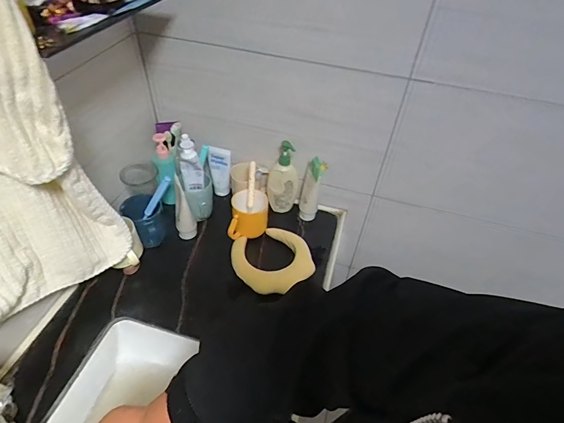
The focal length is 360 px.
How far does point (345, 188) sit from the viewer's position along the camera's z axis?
89.3 centimetres

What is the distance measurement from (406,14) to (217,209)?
0.581 metres

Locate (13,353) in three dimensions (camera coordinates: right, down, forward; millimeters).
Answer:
(-475, 250, 635)

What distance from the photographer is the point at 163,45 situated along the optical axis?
0.791 meters

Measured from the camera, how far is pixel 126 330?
0.741 m

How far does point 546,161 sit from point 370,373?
2.518 ft

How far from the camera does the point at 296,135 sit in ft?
2.779

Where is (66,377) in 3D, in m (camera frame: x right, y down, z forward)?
(-0.379, 0.292, 0.633)

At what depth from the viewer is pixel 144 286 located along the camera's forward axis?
0.834 m

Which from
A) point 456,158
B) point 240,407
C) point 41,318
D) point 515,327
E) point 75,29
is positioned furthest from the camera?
point 456,158

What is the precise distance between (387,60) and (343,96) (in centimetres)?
10.8

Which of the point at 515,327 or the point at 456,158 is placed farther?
the point at 456,158

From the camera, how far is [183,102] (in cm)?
87.7

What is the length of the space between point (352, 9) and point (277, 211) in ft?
1.585

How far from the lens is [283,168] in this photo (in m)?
0.847

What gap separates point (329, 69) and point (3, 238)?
0.616 m

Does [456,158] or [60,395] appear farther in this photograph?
[456,158]

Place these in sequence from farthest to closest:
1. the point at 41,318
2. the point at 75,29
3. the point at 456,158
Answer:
the point at 456,158
the point at 41,318
the point at 75,29

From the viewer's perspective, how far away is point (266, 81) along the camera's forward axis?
78.8cm

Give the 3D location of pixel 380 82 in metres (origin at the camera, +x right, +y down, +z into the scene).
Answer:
(0.186, -0.243, 0.679)

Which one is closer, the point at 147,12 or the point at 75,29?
the point at 75,29

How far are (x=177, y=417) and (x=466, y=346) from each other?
1.009ft

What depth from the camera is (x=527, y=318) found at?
0.257 meters
